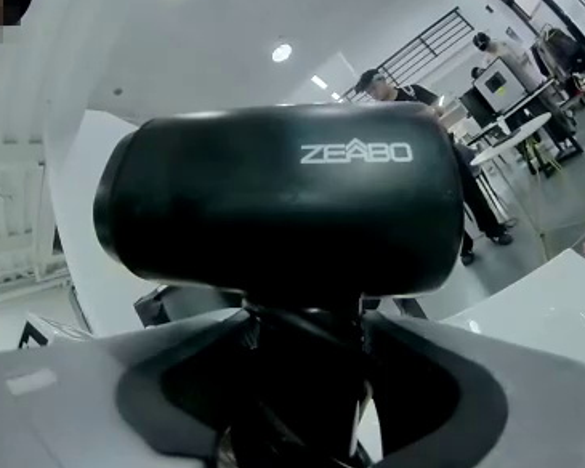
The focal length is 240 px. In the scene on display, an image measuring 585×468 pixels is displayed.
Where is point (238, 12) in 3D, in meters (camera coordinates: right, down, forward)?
(-1.109, -4.028, 3.317)

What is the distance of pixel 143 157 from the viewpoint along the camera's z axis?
0.292ft

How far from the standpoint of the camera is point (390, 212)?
73 mm

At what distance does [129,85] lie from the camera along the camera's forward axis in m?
3.67

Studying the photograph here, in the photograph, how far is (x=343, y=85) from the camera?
16.547ft

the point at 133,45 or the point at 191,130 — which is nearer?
the point at 191,130

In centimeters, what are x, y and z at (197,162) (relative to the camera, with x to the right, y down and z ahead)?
(-3.5, -2.5, 8.4)

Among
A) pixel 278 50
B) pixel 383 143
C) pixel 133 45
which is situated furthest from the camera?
pixel 278 50

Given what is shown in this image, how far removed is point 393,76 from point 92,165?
5722 mm

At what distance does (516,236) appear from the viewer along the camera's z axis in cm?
132.8

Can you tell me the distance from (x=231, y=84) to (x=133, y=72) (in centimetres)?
211.5

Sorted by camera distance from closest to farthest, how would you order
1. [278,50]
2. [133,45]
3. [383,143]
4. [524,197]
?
[383,143]
[524,197]
[133,45]
[278,50]

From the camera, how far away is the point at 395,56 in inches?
168.61

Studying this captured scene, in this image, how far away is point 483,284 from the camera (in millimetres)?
1226

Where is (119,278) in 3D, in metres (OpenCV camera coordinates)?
(-1.160, 0.326, 1.474)

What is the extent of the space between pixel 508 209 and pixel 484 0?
4624 mm

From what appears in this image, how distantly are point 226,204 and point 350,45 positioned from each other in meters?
6.68

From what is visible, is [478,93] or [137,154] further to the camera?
[478,93]

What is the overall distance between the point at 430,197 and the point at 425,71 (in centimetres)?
601.2

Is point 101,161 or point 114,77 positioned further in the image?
point 114,77

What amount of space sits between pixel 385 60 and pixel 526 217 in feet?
16.11

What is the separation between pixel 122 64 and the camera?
3.26 metres

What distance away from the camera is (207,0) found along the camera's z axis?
2923 mm
